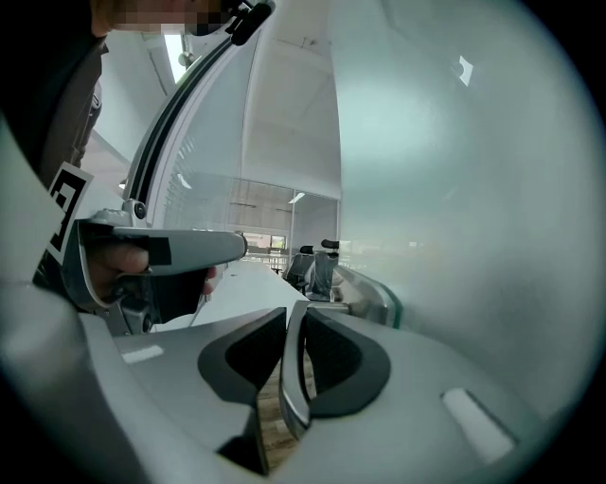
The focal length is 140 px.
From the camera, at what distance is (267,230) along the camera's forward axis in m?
3.155

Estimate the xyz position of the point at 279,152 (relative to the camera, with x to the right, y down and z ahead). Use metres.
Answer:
(-0.476, -2.014, 3.019)

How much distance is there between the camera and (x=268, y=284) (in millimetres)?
1240

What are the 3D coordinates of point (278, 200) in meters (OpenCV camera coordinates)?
(-0.490, -0.876, 3.191)

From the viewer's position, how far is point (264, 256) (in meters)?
3.160

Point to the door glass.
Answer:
[454, 189]

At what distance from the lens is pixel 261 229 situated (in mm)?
3130

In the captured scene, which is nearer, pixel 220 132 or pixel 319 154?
pixel 220 132

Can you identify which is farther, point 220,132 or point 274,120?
point 274,120

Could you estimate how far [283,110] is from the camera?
228.7 centimetres

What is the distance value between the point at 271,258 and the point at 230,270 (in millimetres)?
1629

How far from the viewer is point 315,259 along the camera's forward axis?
2.031 meters

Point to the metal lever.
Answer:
[291,379]

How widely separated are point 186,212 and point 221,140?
65.0 centimetres

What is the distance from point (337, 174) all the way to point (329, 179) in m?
0.313

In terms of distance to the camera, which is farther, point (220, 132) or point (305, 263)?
point (305, 263)

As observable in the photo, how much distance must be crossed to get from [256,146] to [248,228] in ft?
6.160

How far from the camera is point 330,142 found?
3.172 metres

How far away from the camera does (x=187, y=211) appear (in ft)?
1.760
